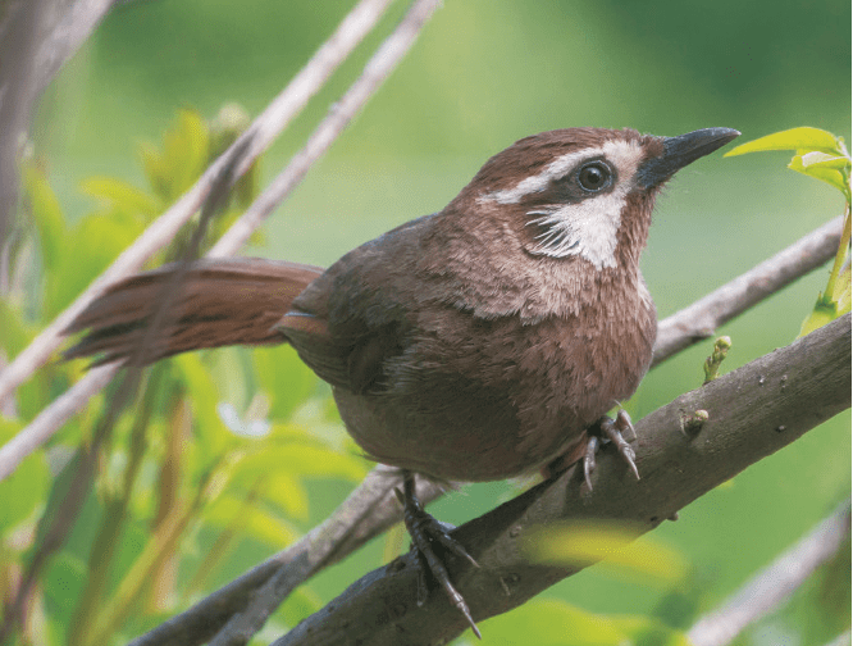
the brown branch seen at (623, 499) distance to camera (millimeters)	292
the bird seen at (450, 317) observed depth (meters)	0.337
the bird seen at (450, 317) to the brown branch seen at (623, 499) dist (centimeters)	7.2
